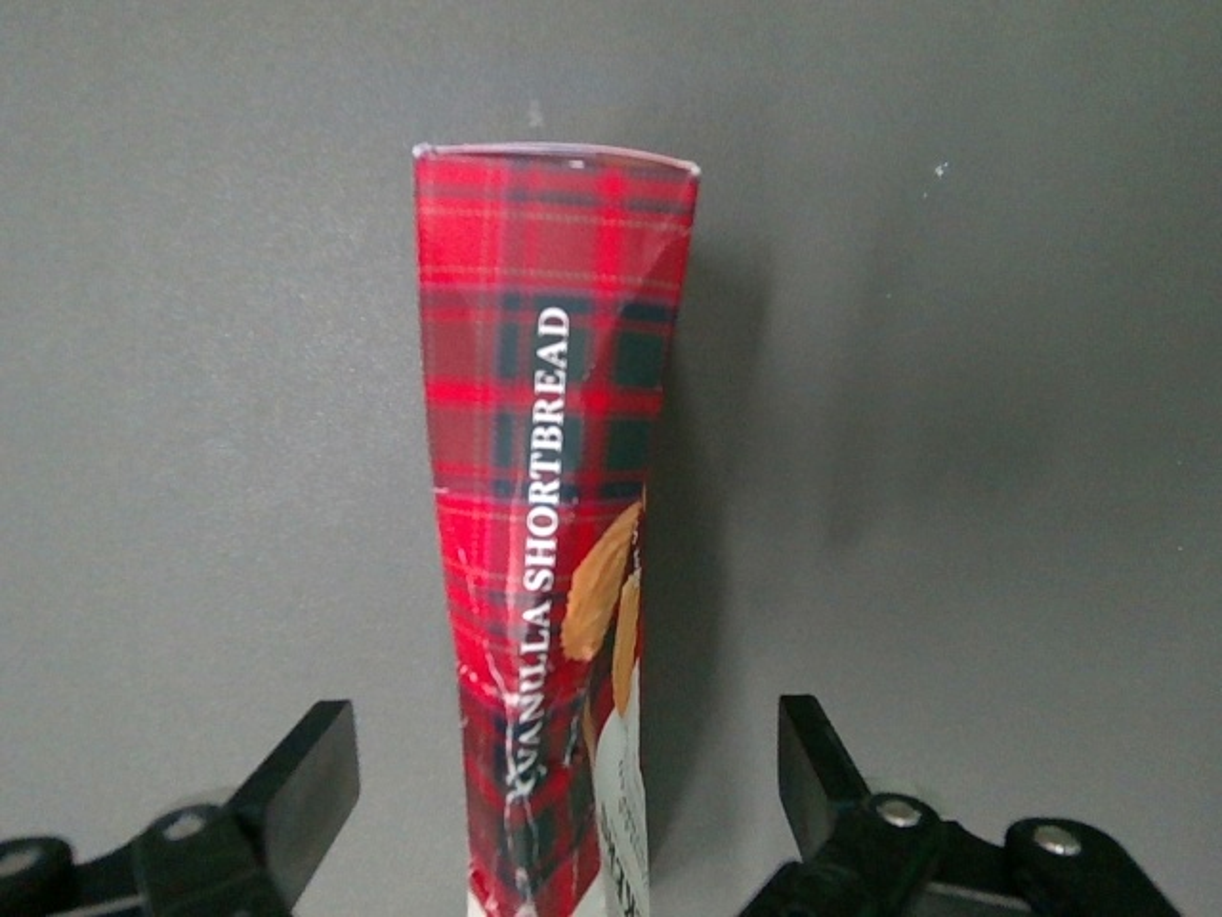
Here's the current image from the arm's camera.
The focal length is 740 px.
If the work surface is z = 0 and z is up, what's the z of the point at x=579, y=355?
Its height is 10.8 centimeters.
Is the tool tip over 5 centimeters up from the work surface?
Yes.
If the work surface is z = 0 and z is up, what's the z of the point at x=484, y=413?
It's 10.9 centimeters up.
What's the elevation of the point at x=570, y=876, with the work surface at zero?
Its height is 11.0 centimeters.
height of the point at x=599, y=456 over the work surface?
Its height is 10.9 centimeters.
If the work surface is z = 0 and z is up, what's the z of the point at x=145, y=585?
Its height is 0.0 centimeters.
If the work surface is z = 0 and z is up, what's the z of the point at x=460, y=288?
Its height is 10.6 centimeters.
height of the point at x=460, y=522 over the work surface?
Its height is 10.9 centimeters.
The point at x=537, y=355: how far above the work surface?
Its height is 10.9 centimeters.
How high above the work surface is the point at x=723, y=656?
Its height is 0.0 centimeters.
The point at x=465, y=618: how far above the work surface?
It's 10.9 centimeters up.
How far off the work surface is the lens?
It's 21.6 centimeters up.
